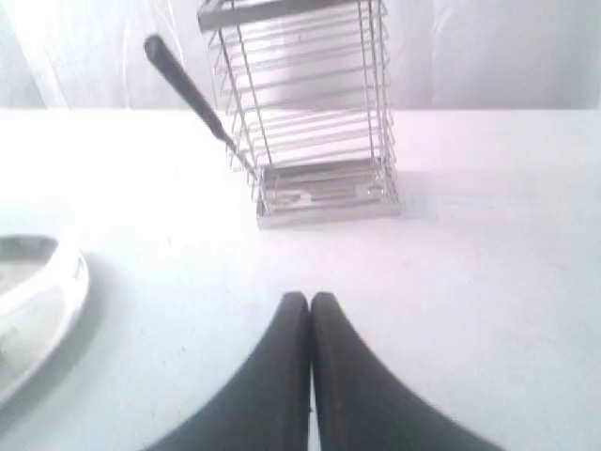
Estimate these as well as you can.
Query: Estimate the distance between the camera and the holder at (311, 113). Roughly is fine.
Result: Somewhere near 0.77 m.
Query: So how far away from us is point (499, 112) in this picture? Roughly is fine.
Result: Approximately 0.71 m.
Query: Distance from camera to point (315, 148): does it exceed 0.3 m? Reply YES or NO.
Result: YES
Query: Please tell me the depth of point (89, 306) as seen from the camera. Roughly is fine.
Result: That's 0.41 m.
